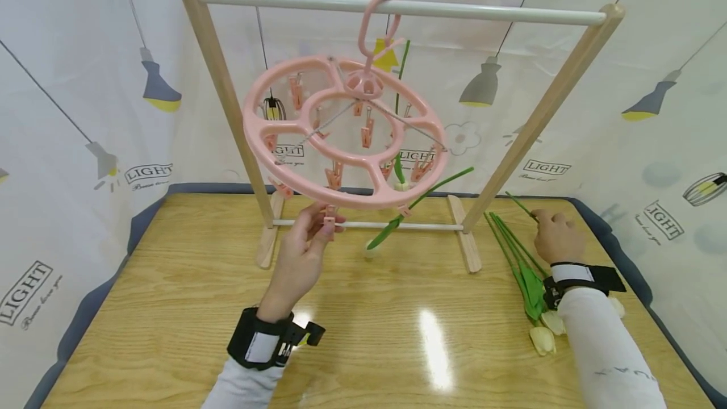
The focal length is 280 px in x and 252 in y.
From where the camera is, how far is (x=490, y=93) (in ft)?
1.712

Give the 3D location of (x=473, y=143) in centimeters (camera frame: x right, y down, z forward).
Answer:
(23.5, -14.4, 60.3)

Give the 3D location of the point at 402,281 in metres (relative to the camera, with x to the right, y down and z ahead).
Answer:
(0.077, 0.164, 0.553)

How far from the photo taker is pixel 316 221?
1.243 feet

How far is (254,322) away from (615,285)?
1.574ft

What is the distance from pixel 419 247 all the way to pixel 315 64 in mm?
426

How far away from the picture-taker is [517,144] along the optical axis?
0.432 metres

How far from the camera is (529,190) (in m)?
0.696

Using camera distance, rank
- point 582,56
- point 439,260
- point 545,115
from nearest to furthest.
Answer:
1. point 582,56
2. point 545,115
3. point 439,260

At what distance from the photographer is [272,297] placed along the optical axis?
319 millimetres

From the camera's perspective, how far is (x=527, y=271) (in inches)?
22.33

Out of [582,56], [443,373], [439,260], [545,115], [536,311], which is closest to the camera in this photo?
[582,56]

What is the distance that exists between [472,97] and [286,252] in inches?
17.86

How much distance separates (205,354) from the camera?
17.82 inches

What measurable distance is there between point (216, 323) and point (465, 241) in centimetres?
50.4

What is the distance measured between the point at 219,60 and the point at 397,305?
49.1 cm

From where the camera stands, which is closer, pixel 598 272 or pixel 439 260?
pixel 598 272

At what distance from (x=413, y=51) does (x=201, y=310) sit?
0.610 metres

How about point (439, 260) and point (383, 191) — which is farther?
point (439, 260)

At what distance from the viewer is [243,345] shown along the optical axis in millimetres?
301

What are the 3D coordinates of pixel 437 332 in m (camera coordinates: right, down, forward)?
(0.128, 0.245, 0.490)

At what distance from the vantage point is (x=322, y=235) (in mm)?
355

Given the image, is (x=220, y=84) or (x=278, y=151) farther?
(x=278, y=151)
